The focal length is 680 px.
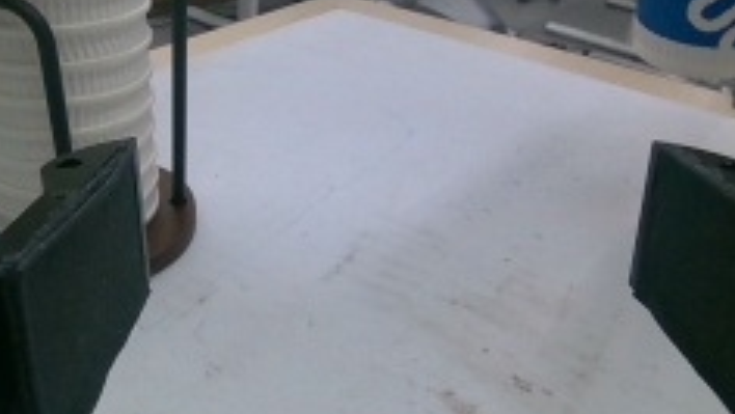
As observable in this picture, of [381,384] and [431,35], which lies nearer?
[381,384]

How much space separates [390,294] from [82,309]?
0.789 feet

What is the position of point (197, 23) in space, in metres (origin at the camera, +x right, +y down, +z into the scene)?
(-0.627, -0.678, 2.428)

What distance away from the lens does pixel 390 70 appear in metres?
0.555

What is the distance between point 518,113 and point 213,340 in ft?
1.038

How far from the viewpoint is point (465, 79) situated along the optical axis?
55.4 cm

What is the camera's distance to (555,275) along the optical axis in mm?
339

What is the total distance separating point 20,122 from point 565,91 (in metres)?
0.426

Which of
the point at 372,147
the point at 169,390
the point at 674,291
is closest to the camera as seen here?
the point at 674,291

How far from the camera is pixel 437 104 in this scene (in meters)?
0.506

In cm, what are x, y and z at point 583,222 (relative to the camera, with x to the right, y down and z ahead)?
(12.0, 0.8, 38.5)

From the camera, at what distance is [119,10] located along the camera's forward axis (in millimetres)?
256

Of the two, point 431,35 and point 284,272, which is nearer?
point 284,272

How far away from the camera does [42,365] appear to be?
2.72 inches

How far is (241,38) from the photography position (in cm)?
58.1

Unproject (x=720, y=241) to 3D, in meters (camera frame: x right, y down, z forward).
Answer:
(0.045, 0.004, 0.088)

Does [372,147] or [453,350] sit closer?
[453,350]

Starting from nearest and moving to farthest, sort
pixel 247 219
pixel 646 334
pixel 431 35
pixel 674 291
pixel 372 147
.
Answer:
pixel 674 291 < pixel 646 334 < pixel 247 219 < pixel 372 147 < pixel 431 35

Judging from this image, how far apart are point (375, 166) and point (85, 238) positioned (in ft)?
1.110

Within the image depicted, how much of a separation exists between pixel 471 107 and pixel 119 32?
30.2 cm

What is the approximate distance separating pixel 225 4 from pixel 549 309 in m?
2.582

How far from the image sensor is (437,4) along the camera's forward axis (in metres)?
2.089

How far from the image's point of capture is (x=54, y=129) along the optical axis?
0.248m
